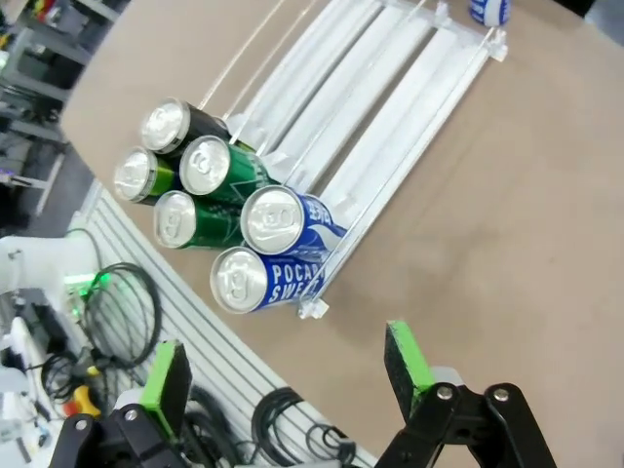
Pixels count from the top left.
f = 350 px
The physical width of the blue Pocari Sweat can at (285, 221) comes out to 1.8 inches.
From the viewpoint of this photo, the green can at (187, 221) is 11.2 inches away.
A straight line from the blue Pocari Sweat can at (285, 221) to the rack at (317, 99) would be 8.2 inches long.
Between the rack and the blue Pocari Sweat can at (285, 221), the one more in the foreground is the blue Pocari Sweat can.
